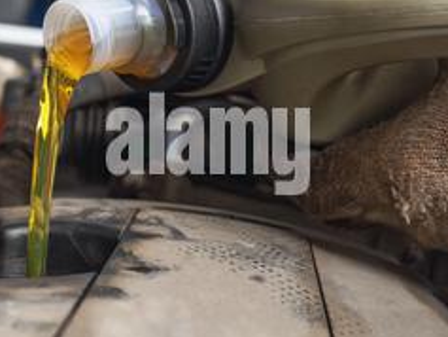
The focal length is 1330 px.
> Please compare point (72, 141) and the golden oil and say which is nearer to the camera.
the golden oil
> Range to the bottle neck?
about 56.5 centimetres
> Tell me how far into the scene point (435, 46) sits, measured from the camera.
about 54.2 centimetres
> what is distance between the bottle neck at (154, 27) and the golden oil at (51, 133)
about 6.3 centimetres
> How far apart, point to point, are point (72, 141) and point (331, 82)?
about 18.5 centimetres
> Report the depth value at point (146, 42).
about 56.6 centimetres
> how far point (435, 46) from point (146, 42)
about 12.1 centimetres
